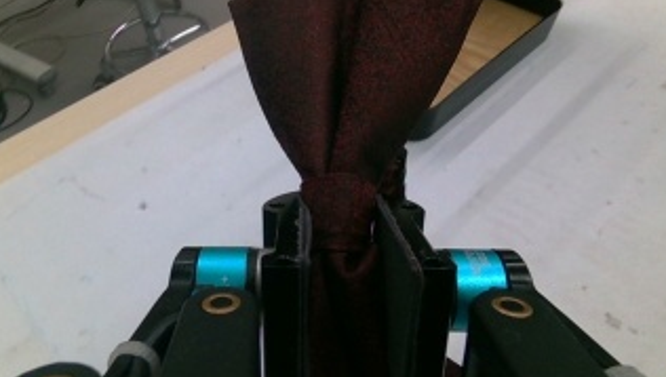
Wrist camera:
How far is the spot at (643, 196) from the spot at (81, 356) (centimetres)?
Around 35.1 cm, point to point.
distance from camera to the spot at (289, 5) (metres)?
0.098 m, roughly.
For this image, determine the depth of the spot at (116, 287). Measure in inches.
Roughly 10.1 in.
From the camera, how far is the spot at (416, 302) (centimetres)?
7.5 cm, roughly.
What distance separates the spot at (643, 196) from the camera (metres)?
About 0.307 m from the camera.
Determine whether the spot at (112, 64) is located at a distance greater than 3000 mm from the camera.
no
